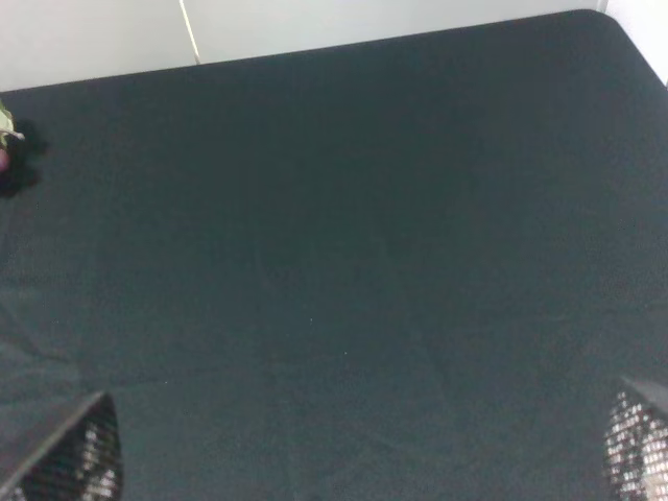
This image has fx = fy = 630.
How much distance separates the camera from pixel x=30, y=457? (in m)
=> 0.088 m
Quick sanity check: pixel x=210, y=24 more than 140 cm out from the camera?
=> no
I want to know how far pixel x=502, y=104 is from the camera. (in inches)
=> 22.5 in
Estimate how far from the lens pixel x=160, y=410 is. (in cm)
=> 39.5 cm
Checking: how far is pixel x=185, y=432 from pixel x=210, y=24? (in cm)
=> 41.0 cm
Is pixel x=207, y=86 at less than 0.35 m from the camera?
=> no
